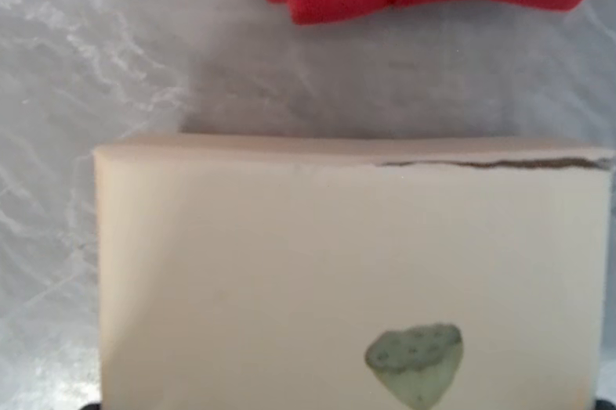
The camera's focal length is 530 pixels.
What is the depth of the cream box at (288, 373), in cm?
8.9
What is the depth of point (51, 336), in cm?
12.6
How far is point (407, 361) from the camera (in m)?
0.088
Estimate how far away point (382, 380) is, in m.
0.088
